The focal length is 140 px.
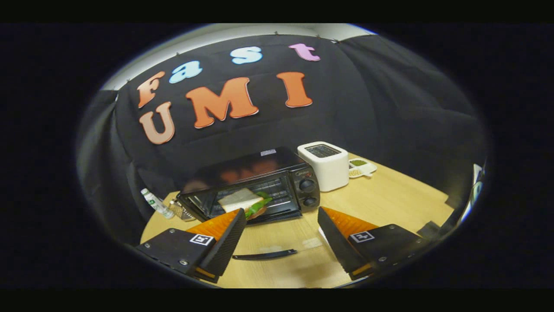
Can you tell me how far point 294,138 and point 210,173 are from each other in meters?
0.505

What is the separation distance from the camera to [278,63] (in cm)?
58.1

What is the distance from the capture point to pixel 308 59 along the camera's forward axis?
59.0cm

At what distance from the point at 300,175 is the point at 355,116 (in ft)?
2.396

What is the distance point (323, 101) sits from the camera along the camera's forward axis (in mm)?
714

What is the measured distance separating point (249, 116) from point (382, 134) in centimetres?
90.8

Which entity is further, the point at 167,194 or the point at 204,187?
the point at 167,194

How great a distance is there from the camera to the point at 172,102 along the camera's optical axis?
53.7cm

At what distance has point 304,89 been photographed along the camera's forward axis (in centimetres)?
66.9

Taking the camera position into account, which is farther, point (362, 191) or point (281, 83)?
point (281, 83)

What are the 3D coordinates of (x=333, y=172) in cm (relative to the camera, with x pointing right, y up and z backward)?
(16.6, -4.0, -43.0)

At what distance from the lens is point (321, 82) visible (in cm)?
66.5

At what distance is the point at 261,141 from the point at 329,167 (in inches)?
17.02

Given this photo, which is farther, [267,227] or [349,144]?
[349,144]

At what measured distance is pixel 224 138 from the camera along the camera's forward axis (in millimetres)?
691

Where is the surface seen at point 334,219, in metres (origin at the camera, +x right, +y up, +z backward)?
(0.048, -0.060, -0.112)

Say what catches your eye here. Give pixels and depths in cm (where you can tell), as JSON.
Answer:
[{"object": "oven", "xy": [255, 186]}, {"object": "dropped glass door", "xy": [277, 247]}, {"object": "sandwich", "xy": [242, 200], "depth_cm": 36.2}]

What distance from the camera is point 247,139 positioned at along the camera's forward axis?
0.719m
